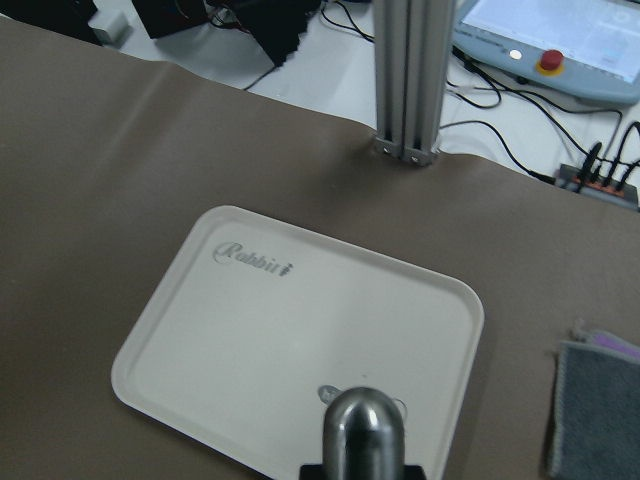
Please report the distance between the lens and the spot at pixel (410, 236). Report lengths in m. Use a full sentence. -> The spot at pixel (410, 236) is at a depth of 0.477 m.
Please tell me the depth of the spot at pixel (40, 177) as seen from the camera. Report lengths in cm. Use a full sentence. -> Measured from the camera, the spot at pixel (40, 177) is 58.1 cm away.
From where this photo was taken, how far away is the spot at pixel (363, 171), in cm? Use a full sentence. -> From the viewpoint of this photo, the spot at pixel (363, 171) is 52.1 cm away.
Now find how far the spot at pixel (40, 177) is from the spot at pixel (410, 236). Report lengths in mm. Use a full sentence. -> The direct distance between the spot at pixel (410, 236) and the spot at pixel (40, 177) works out to 463 mm.
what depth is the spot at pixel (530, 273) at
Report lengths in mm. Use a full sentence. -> The spot at pixel (530, 273) lies at roughly 443 mm from the camera.
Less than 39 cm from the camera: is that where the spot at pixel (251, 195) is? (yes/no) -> no
